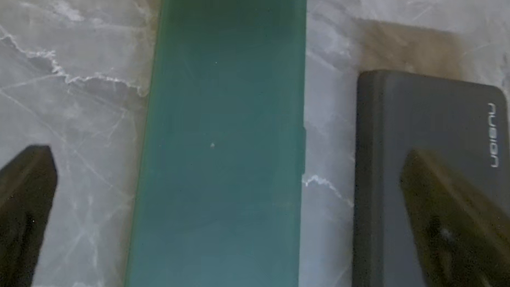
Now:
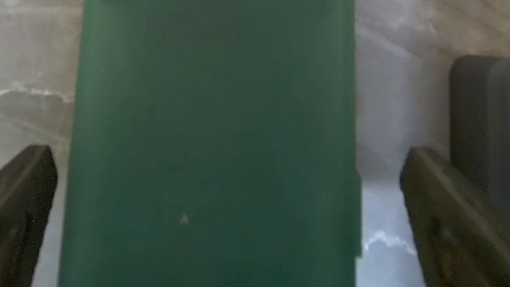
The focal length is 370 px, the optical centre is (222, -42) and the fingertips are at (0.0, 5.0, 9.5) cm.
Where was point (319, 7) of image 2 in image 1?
[287, 34]
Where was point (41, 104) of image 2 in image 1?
[112, 87]
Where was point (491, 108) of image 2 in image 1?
[374, 96]
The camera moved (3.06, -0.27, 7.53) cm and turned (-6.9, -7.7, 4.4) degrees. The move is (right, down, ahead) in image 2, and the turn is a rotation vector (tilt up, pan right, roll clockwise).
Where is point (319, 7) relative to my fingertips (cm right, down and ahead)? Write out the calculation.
Same point in image 1: (287, 34)
Lens distortion: small, but non-square pixels can throw off triangulation
Depth by eye ≈ 9.3 cm
Right of the camera = (x - centre x) × depth / focal length = (319 - 222) × 9.3 / 370 = 2.4 cm
Down from the camera = (y - centre y) × depth / focal length = (7 - (-42)) × 9.3 / 370 = 1.2 cm
From the fingertips = (right, down, depth) - fingertips = (2.4, 1.2, 9.3) - (0.0, 5.0, 9.5) = (2.4, -3.8, -0.2) cm
Would the fingertips close on that exact spot? no
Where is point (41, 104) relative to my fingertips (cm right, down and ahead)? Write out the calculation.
Same point in image 1: (112, 87)
Lens distortion: small
With the camera's turn undone = (112, 87) rotated by (6.9, 7.7, -4.4) degrees = (175, 42)
Parallax in x = 175 - 41 = 134 px
Pixels from centre = 175 - 222 = -47 px
Depth = (focal length × move right - pixels from centre × move ahead) / parallax = (370 × 3.06 - (-47) × 7.53) / 134 = (1132.2 - (-353.91)) / 134 = 1486.11 / 134 = 11.1 cm
Right of the camera ≈ -5.4 cm
Down from the camera ≈ 4.1 cm
From the fingertips = (right, down, depth) - fingertips = (-5.4, 4.1, 11.1) - (0.0, 5.0, 9.5) = (-5.4, -0.9, 1.6) cm
Would the fingertips close on that exact spot? no
